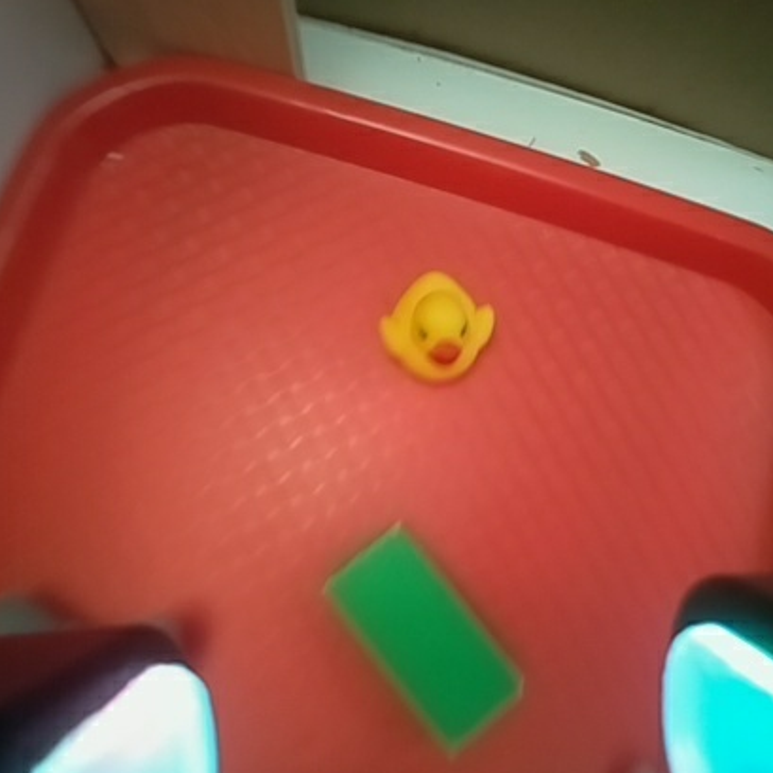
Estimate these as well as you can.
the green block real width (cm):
3.2
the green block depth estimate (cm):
19.1
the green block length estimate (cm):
6.6
